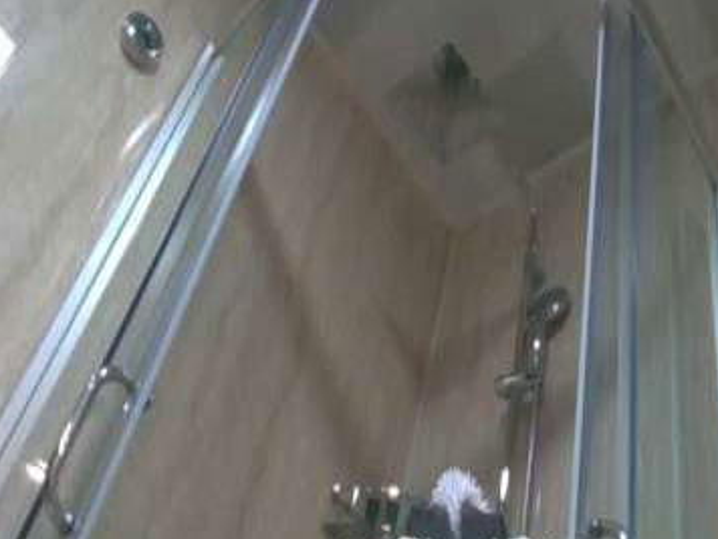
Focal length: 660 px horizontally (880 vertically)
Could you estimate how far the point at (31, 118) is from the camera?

1339 mm, roughly.

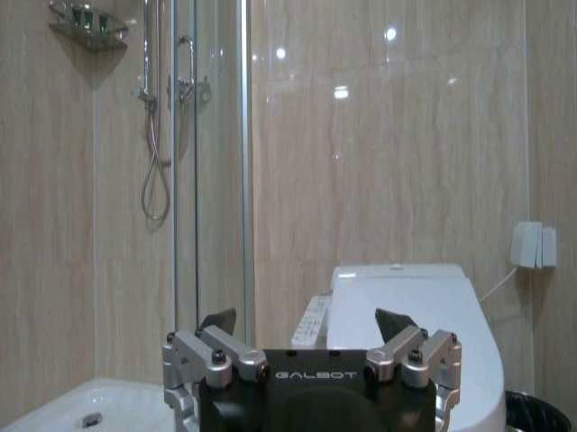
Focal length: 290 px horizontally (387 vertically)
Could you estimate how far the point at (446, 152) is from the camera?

1166 mm, roughly.

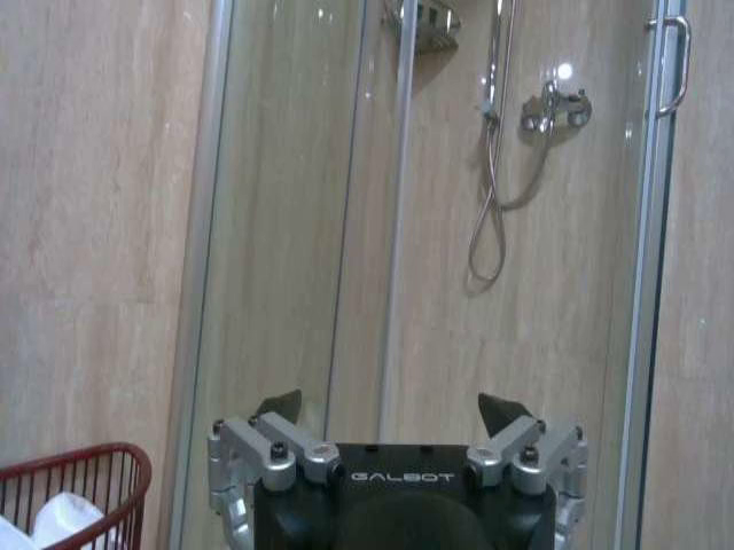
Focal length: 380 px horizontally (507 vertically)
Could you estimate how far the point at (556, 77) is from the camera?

1279 mm, roughly.

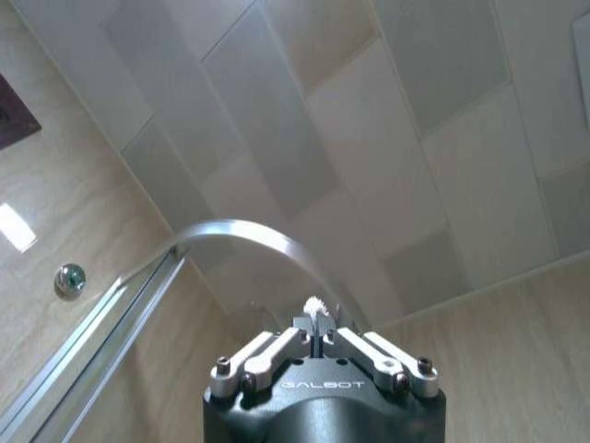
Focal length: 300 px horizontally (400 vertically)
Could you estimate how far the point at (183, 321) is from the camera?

1498 mm, roughly.

